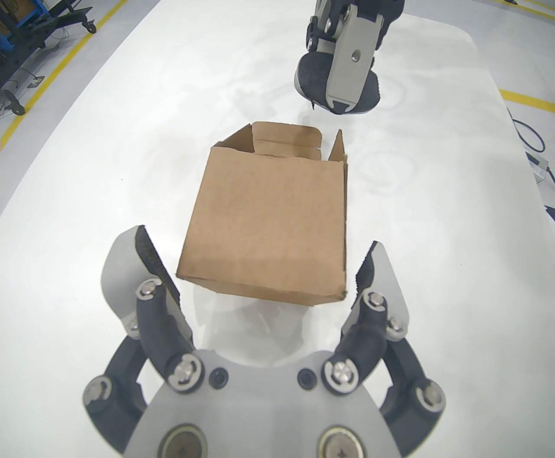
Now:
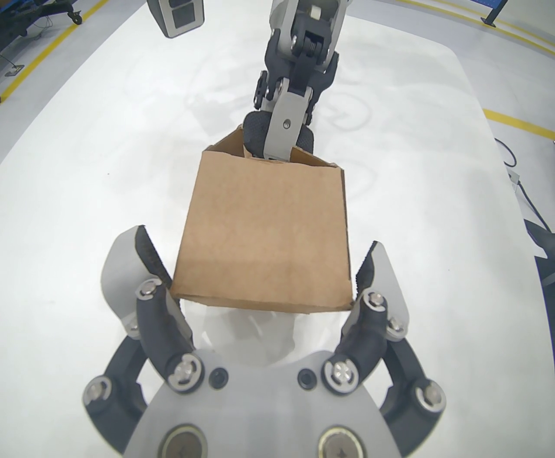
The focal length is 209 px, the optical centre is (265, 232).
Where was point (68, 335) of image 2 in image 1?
[91, 331]
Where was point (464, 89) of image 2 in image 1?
[483, 72]
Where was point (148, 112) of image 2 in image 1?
[159, 118]
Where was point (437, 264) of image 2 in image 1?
[453, 260]
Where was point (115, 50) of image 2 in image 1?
[126, 59]
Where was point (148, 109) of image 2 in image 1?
[158, 115]
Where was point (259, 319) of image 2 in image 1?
[266, 316]
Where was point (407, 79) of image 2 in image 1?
[421, 65]
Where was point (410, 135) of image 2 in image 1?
[425, 124]
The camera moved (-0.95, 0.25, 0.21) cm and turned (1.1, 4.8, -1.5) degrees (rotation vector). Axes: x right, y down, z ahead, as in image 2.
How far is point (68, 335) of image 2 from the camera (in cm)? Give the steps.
Same point in image 1: (91, 331)
Lens distortion: too large to triangulate
Depth ≈ 14.3 cm
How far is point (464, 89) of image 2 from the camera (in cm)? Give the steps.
Same point in image 1: (483, 72)
Lens distortion: too large to triangulate
Depth ≈ 31.1 cm
